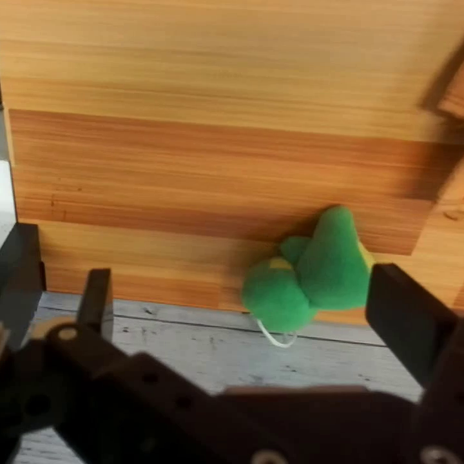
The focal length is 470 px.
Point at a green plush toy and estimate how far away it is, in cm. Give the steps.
Pixel: (309, 281)
Edge pixels: (257, 319), (362, 245)
Size in the image = √((362 - 257)² + (319 - 245)²) = 128 px
Physical size ≈ 6.1 cm
Distance from the camera = focal length · physical size / size in the image = 470 · 6.1 / 128 = 22.4 cm
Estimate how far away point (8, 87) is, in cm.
21.1
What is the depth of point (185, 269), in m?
0.256
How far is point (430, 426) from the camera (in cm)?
7.3
